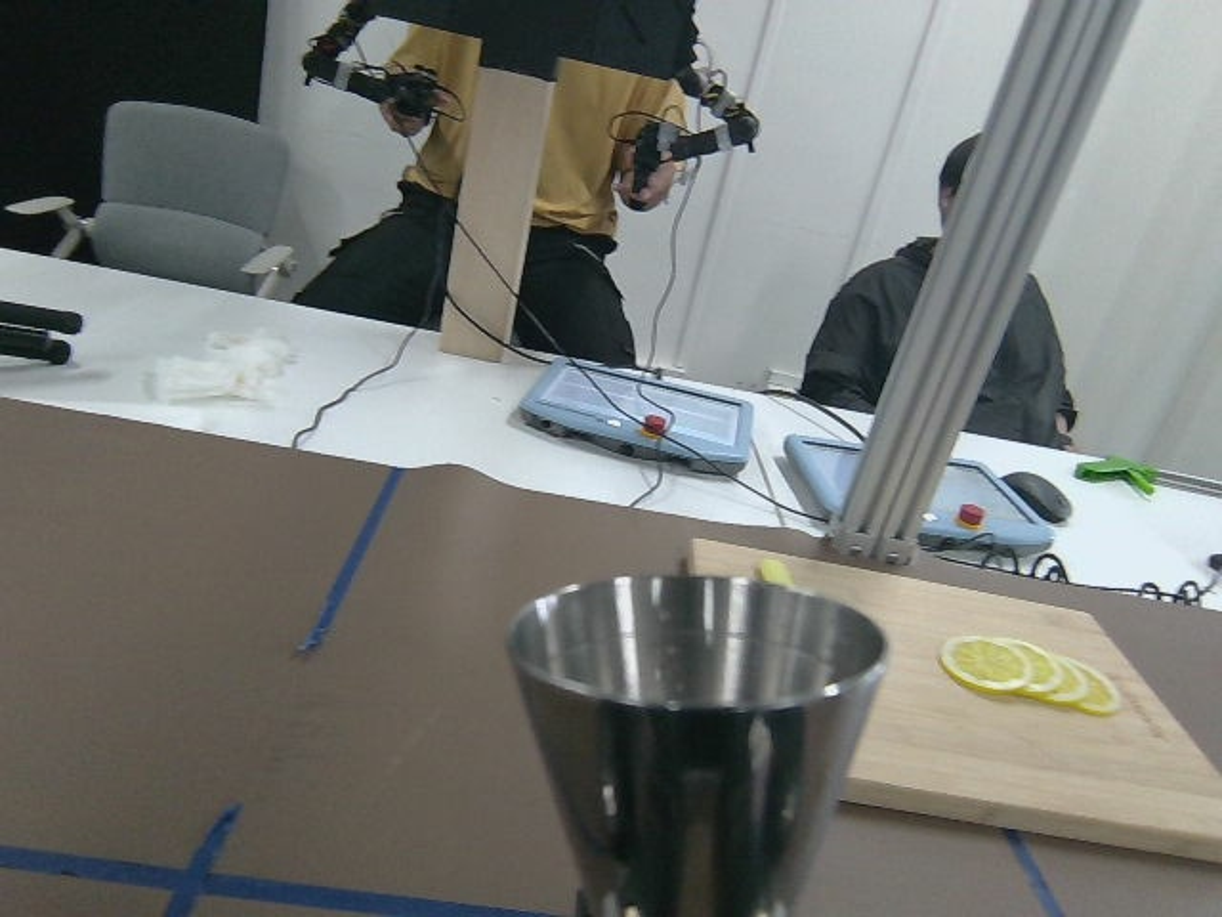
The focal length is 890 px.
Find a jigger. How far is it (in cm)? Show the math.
Position in the image: (659, 744)
Opposite edges: (539, 746), (854, 746)
Span in the image = 854 - 539 = 315 px
True span ≈ 7.6 cm
Distance = focal length * true span / span in the image = 890 * 7.6 / 315 = 21.5 cm
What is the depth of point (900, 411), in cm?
68.3
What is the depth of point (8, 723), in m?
0.412
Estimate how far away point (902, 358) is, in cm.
67.7
